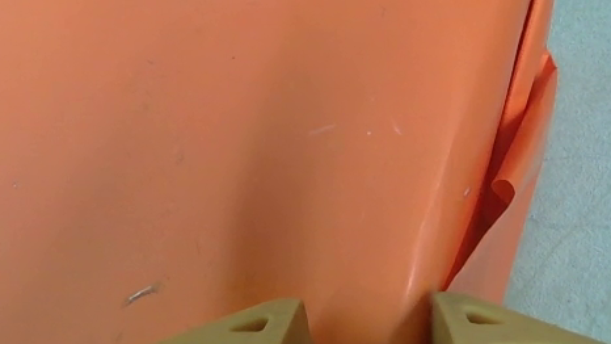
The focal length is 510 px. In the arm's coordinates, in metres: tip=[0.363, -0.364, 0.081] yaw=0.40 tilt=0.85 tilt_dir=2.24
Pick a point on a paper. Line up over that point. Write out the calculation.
Paper: pixel (209, 108)
Going straight down, the gripper lands at: (365, 317)
Gap right in the picture ≈ -0.030 m
Gap up in the picture ≈ 0.041 m
Picture right, in the arm's axes = (cos(yaw), sin(yaw)) = (cos(0.40), sin(0.40)) = (0.921, 0.389)
Picture up, in the arm's axes = (-sin(yaw), cos(yaw)) = (-0.389, 0.921)
Move = gap right × picture right + gap up × picture up = -0.030 × (0.921, 0.389) + 0.041 × (-0.389, 0.921) = (-0.044, 0.026) m
Goal = tip + move = (0.363, -0.364) + (-0.044, 0.026) = (0.319, -0.338) m
Distance to move = √((-0.044)² + 0.026²) = 0.051 m
Lined up to begin with (within 0.02 m)? 0.051 ≥ 0.02, so no
